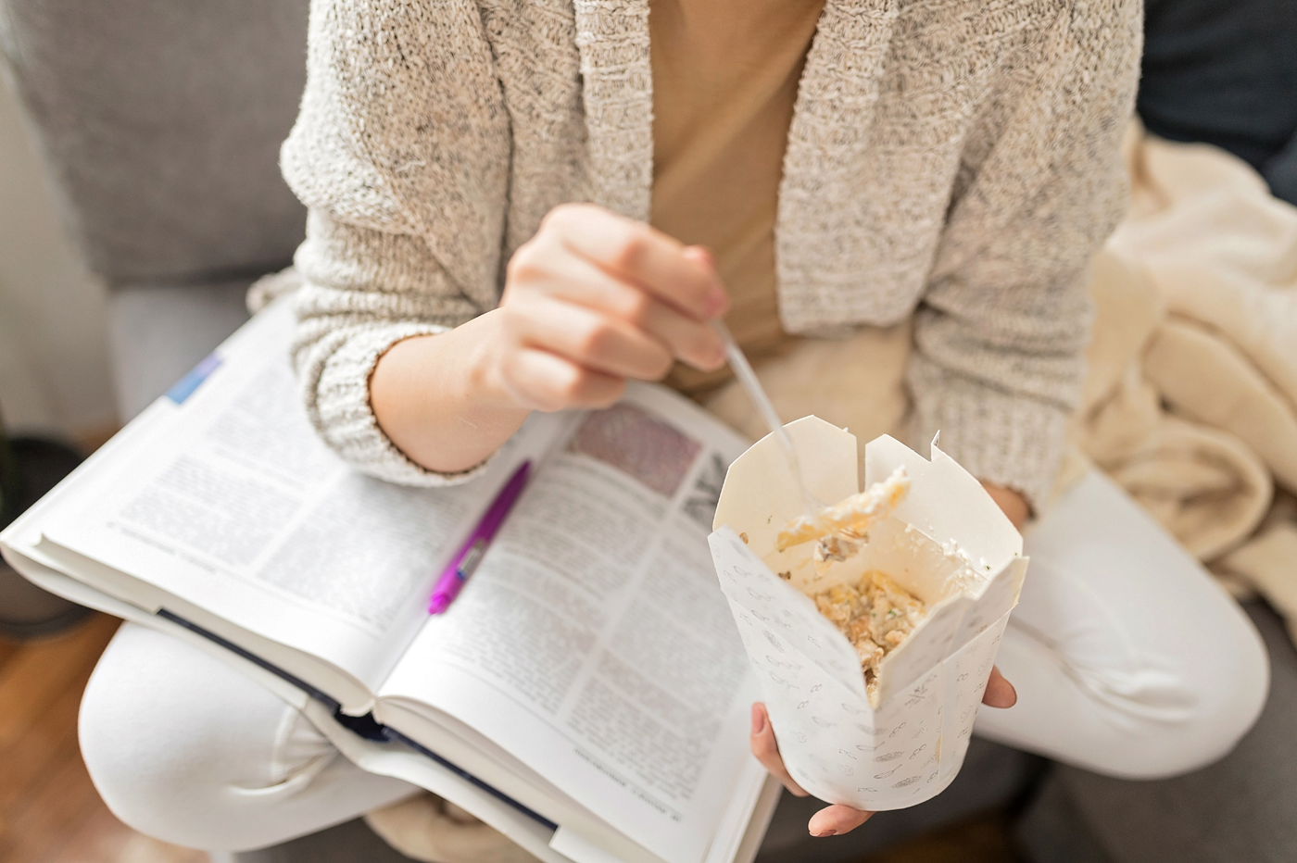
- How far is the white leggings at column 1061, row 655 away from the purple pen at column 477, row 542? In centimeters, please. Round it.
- approximately 35 centimeters
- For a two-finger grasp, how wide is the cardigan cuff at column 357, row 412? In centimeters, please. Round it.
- approximately 8 centimeters
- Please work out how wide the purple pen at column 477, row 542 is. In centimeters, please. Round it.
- approximately 1 centimeter
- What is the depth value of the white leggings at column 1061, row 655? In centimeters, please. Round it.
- approximately 63 centimeters
